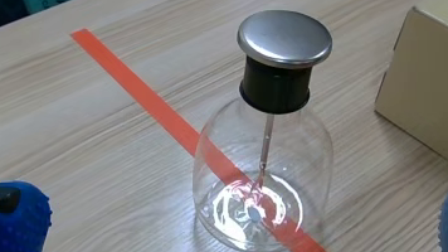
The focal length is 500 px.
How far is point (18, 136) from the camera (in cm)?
42.7
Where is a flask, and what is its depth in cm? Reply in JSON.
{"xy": [268, 190], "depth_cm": 31.0}
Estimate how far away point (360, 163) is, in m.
0.403
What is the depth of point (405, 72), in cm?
39.3
